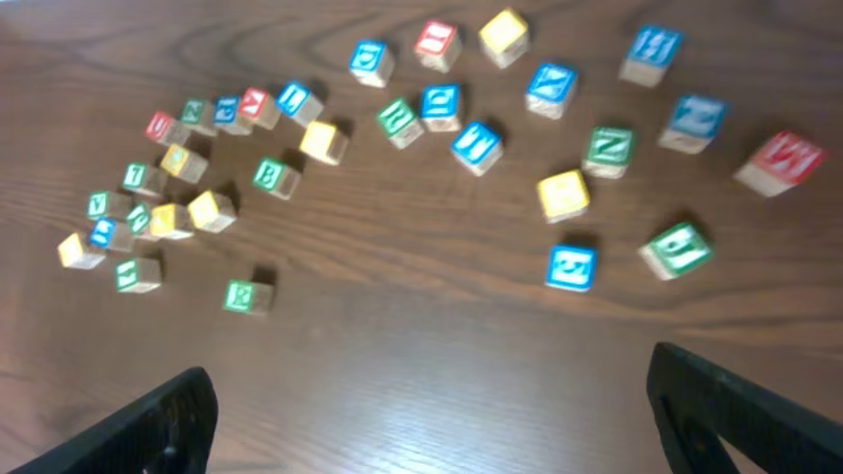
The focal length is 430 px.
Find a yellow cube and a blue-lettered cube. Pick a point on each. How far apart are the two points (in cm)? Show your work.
Yellow cube: at (563, 192), depth ≈ 33.7 cm
Blue-lettered cube: at (653, 50), depth ≈ 33.5 cm
Gap in the image plane ≈ 13.4 cm
Depth gap = 33.7 - 33.5 = 0.2 cm
Distance = √(gap in the image plane² + depth gap²) = √(13.4² + 0.2²) = 13.4 cm
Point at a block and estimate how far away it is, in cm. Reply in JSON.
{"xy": [785, 159], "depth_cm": 29.5}
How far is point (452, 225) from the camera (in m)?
0.390
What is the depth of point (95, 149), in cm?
55.4
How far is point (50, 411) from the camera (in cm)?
49.5
